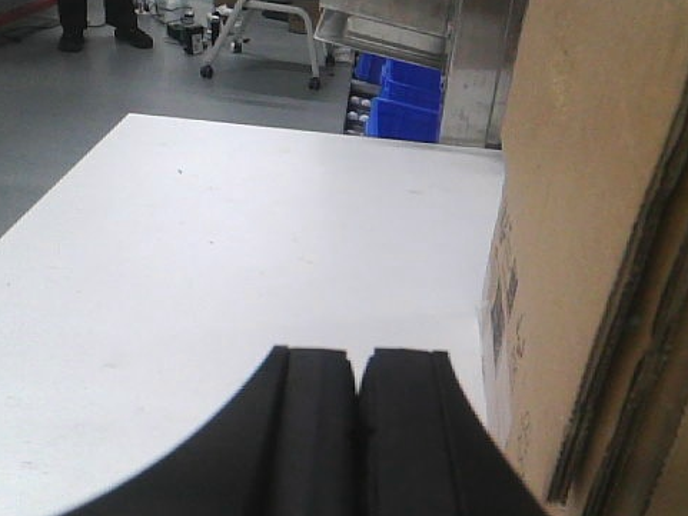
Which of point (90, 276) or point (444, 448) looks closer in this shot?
point (444, 448)

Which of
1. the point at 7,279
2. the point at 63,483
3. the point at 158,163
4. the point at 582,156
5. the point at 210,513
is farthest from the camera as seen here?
the point at 158,163

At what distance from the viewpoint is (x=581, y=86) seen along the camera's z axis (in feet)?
0.678

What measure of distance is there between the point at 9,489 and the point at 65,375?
78 mm

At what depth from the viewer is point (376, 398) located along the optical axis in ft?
0.312

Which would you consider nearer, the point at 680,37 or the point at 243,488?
the point at 243,488

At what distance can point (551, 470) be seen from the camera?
0.188 m

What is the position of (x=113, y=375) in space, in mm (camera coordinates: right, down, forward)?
(-125, 64, 387)

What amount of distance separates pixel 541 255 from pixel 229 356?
0.735 feet

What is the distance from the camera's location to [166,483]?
7.3 centimetres

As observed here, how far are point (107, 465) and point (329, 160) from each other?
406 millimetres

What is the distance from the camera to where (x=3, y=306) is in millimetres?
432

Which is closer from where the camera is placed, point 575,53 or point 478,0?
point 575,53

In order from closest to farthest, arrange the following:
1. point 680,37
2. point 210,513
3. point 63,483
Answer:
point 210,513 → point 680,37 → point 63,483

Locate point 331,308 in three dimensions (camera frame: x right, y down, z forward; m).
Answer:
(-0.008, 0.033, 0.461)

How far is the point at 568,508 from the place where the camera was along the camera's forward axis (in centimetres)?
17.9

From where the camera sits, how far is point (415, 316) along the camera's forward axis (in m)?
0.460

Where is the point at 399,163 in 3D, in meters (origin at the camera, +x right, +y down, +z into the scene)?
(0.054, -0.091, 0.679)

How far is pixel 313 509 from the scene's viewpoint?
0.076 m

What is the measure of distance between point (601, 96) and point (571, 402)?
7.8cm

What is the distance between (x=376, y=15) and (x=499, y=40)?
14.3 cm

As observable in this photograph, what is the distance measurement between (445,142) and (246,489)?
0.697 m

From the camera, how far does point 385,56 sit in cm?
78.2
